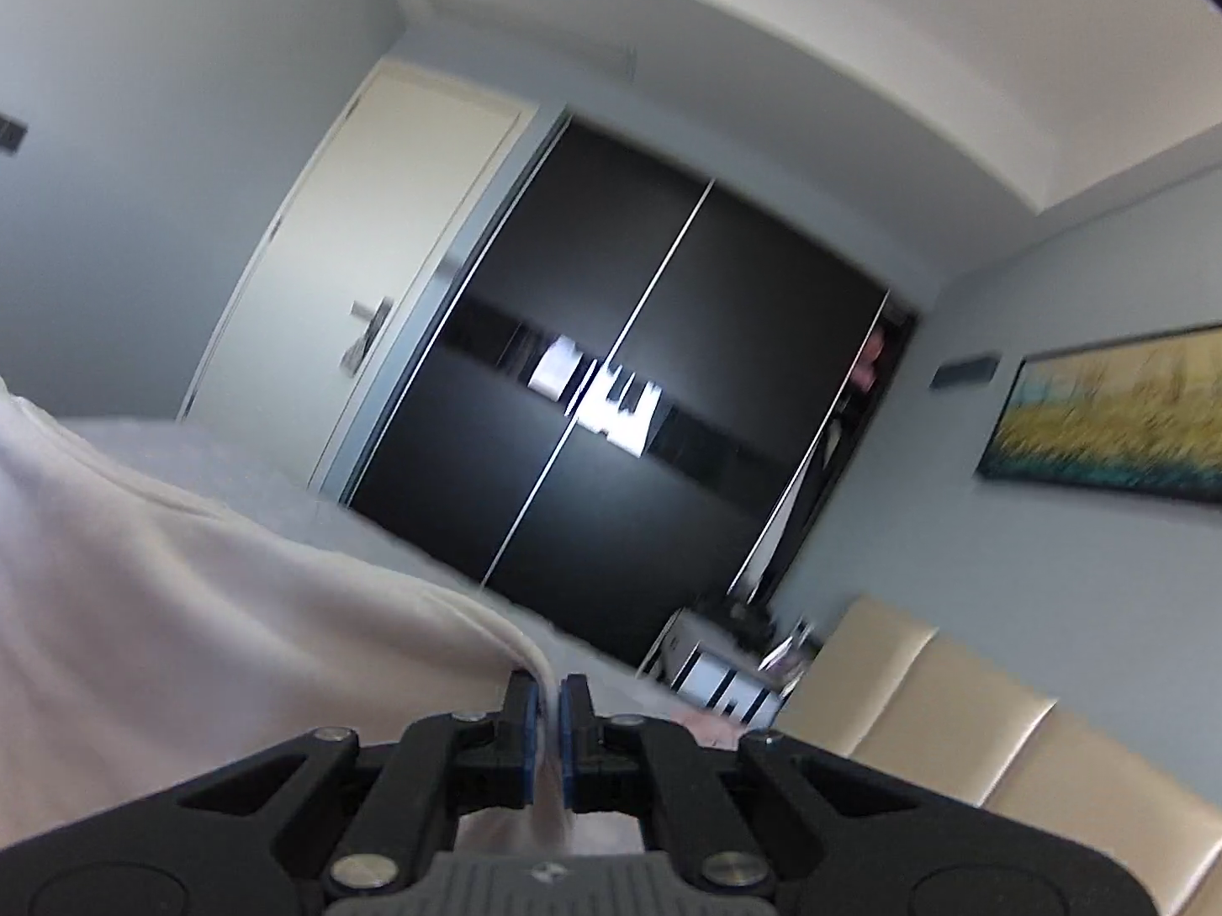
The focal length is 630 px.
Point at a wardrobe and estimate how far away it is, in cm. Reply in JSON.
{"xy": [597, 433], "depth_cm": 256.0}
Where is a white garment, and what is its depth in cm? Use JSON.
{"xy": [97, 634], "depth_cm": 13.4}
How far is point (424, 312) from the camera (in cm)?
250.2
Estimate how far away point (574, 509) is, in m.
2.595
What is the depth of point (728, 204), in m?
2.388
